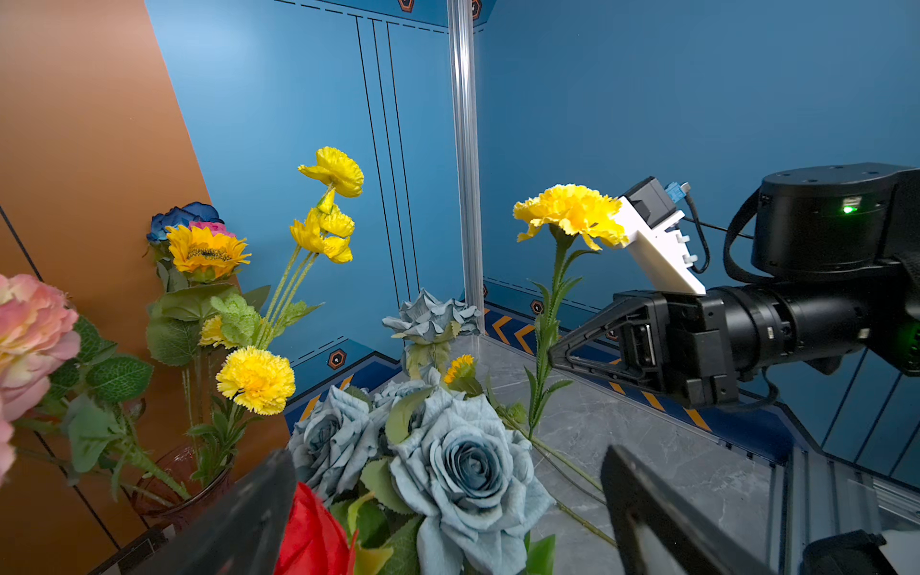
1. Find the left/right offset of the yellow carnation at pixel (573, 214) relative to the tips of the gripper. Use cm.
Right 9 centimetres
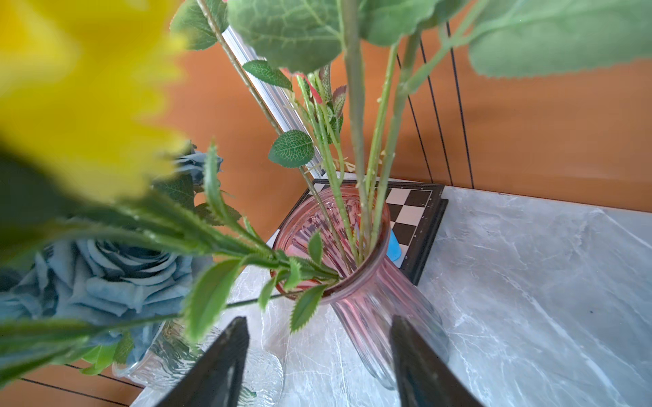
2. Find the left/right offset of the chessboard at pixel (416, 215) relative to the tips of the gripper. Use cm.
Right 15 centimetres
